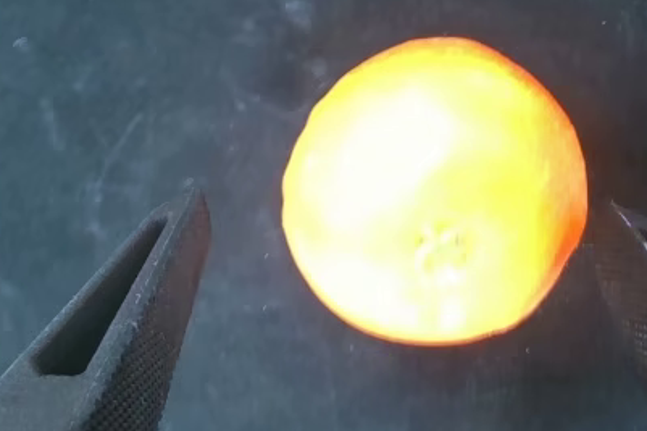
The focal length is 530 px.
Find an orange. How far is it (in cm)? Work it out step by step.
Pixel: (433, 217)
Edges: (349, 321), (519, 67)
Size in pixels = √((519 − 349)² + (321 − 67)²) = 306 px
True size ≈ 6.8 cm
Depth = focal length × true size ÷ size in pixels = 530 × 6.8 ÷ 306 = 11.8 cm
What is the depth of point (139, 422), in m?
0.089
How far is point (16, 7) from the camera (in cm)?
13.9
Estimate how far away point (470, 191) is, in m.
0.105
